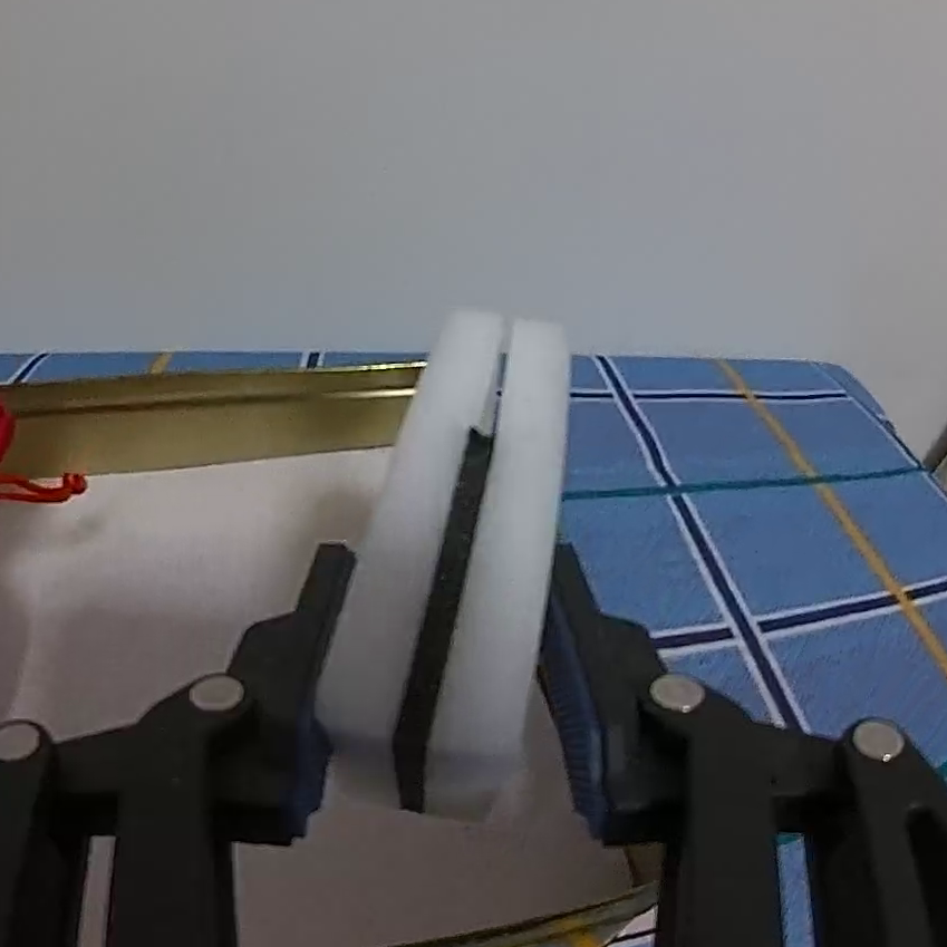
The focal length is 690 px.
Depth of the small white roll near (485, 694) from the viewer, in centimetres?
8.3 cm
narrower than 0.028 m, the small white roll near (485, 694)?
yep
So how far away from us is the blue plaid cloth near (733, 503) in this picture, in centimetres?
26.9 cm
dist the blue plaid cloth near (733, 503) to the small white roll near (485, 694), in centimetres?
22.1 cm
